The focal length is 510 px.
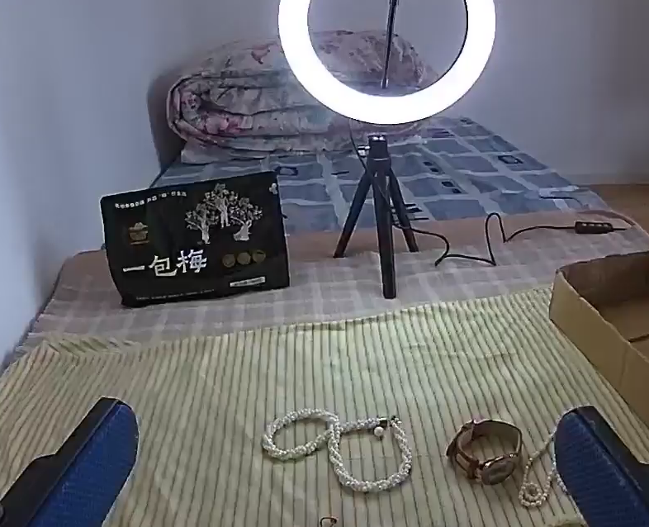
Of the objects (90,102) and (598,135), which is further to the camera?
(598,135)

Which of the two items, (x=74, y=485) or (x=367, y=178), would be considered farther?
(x=367, y=178)

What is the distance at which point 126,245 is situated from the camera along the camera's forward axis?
615mm

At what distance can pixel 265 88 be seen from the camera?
127.7 centimetres

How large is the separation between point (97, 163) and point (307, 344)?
0.616 meters

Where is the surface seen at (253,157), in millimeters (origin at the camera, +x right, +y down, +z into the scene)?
(-192, -284, 1337)

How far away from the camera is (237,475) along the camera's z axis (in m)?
0.381

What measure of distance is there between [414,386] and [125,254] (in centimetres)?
39.1

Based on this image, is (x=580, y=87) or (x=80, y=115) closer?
(x=80, y=115)

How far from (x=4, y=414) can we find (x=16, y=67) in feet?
1.511

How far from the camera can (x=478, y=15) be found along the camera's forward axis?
1.743 ft

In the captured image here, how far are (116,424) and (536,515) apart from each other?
33.8 cm

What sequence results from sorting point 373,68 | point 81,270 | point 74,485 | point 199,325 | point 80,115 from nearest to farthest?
point 74,485, point 199,325, point 81,270, point 80,115, point 373,68

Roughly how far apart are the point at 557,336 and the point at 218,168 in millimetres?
995

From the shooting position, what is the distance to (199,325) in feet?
1.941

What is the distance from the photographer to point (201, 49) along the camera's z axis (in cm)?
166.4

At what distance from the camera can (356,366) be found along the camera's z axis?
0.507 metres

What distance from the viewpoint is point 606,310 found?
539mm

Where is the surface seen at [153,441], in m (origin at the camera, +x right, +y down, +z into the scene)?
(-0.152, 0.157, 0.415)

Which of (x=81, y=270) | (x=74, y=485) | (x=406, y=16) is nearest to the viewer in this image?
(x=74, y=485)

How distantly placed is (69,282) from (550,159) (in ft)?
6.092

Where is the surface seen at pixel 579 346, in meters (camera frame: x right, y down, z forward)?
(0.270, 0.089, 0.489)

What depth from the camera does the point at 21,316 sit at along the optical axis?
0.587m
